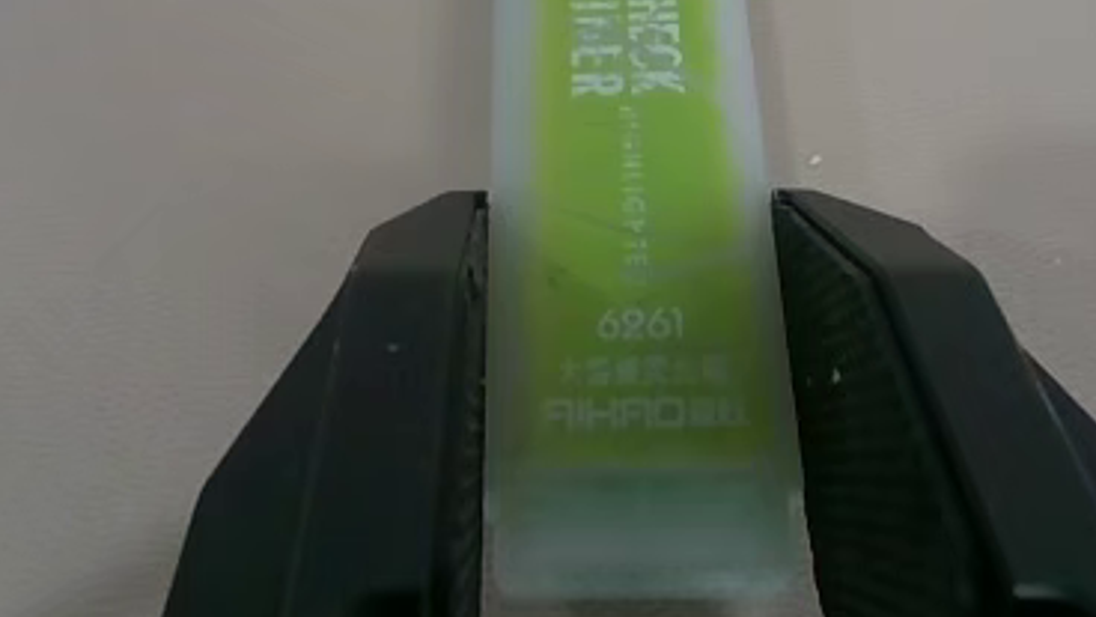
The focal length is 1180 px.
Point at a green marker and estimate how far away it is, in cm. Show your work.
Location: (626, 168)
Opposite edges: (492, 110), (757, 110)
Size in the image = 757 - 492 = 265 px
Real size ≈ 2.3 cm
Distance = focal length × real size / size in the image = 1180 × 2.3 / 265 = 10.2 cm
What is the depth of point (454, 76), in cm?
11.6
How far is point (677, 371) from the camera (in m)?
0.089
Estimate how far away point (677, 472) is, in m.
0.086
